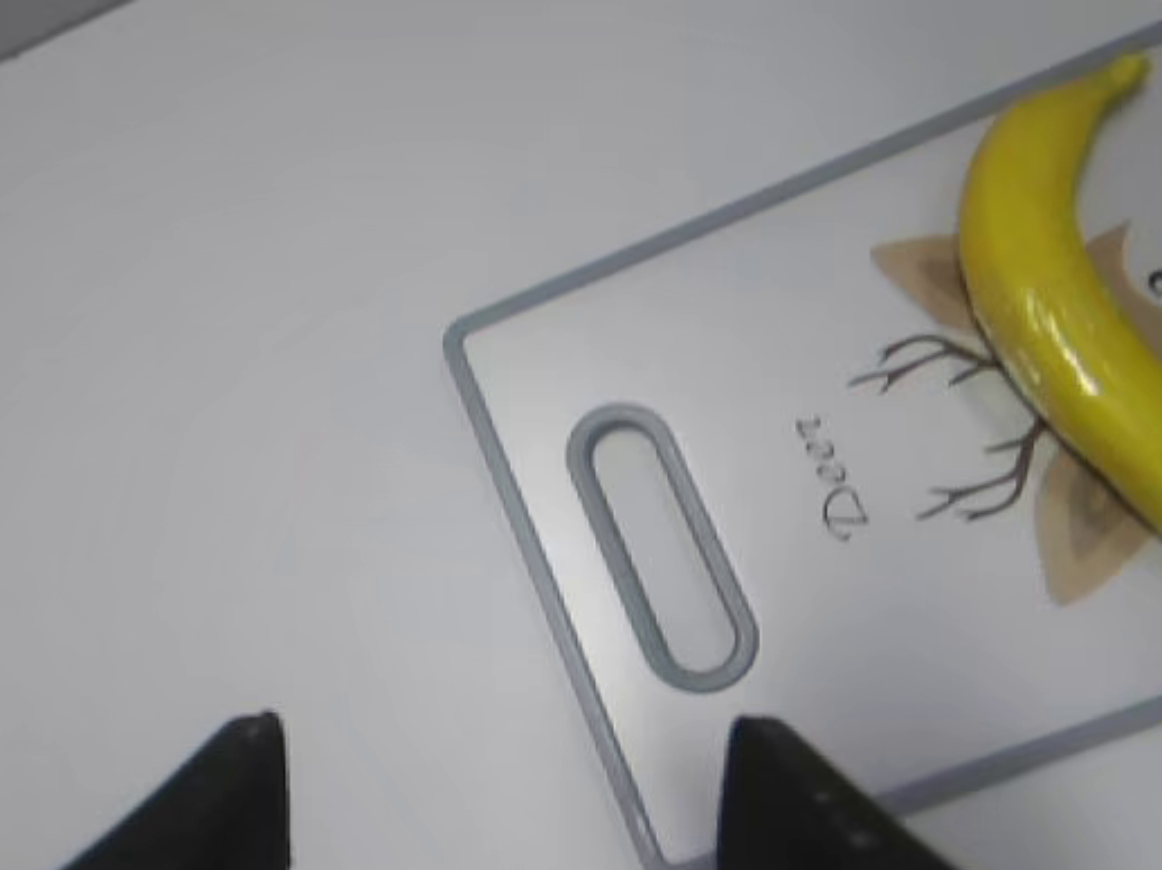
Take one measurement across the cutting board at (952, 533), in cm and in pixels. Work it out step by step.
Physical size ≈ 22.2 cm
Edge pixels: (814, 172), (1041, 766)
Size in pixels = √((1041 − 814)² + (766 − 172)²) = 636 px
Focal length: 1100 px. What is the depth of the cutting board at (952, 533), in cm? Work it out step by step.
Distance = focal length × physical size ÷ size in pixels = 1100 × 22.2 ÷ 636 = 38.4 cm
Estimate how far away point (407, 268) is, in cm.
43.5
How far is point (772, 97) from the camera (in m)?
0.425
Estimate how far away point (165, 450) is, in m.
0.436
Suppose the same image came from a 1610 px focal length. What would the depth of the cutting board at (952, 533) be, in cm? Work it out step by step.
Distance = focal length × physical size ÷ size in pixels = 1610 × 22.2 ÷ 636 = 56.2 cm
